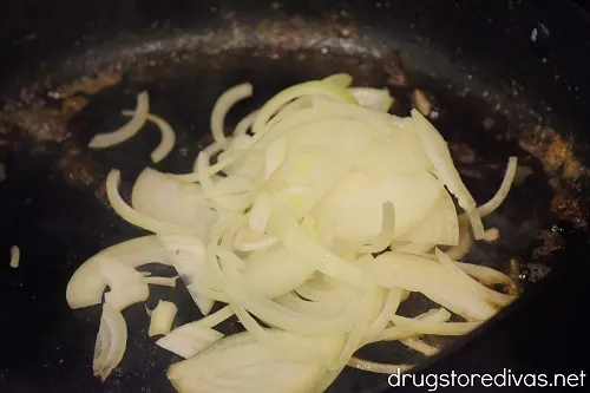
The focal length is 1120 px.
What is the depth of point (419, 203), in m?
0.441
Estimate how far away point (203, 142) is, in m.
0.494
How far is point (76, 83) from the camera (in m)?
0.525
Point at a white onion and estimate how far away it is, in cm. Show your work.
Position in the image: (446, 169)
Edge pixels: (414, 110), (482, 234)
Size in pixels = sqrt((482 - 414)**2 + (234 - 110)**2) = 141 px
Actual size ~ 5.7 cm
Depth = focal length * actual size / size in pixels = 1120 * 5.7 / 141 = 45.3 cm
